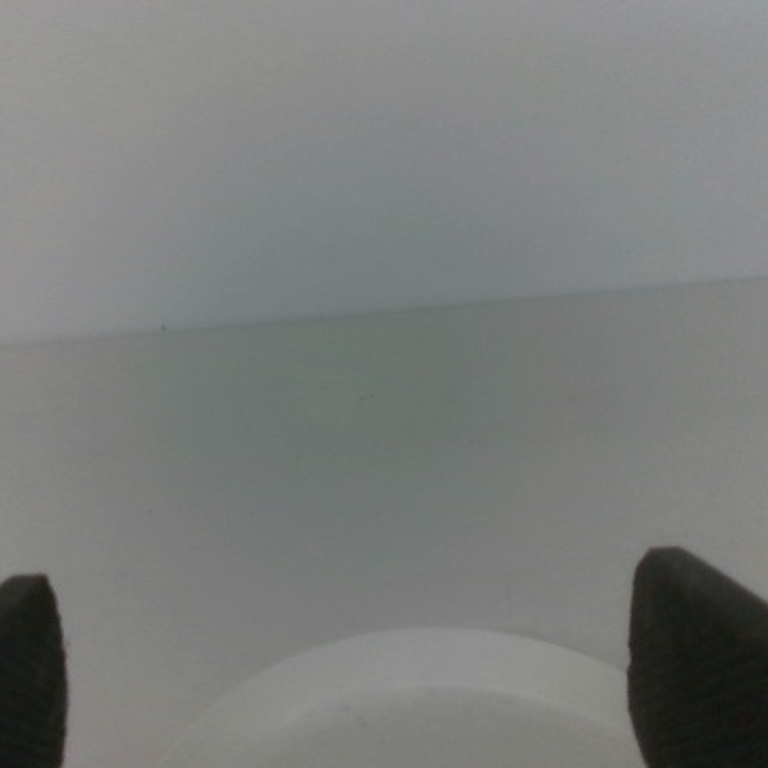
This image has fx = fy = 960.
[request] Is the white bowl at (410,694) at a distance of less than 440 mm from the tips of the gripper fingers?
(A) No (B) Yes
[reply] B
